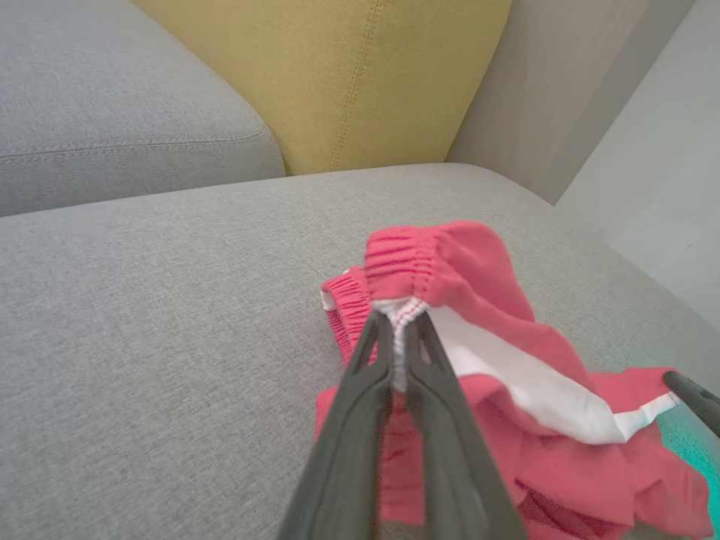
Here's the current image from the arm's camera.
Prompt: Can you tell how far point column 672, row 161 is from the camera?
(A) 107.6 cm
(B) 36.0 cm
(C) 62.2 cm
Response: C

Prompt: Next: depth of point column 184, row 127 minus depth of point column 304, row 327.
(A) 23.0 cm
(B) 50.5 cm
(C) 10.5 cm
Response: A

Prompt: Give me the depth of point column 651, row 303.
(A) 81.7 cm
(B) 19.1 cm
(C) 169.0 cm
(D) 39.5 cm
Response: D

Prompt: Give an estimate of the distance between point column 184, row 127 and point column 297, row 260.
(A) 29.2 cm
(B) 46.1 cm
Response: A

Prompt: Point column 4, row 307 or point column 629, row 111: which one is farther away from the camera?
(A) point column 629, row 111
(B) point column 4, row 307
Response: A

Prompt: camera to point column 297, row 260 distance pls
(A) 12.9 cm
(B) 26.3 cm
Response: B

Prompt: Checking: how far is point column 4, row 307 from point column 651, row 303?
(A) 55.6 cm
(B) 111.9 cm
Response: A

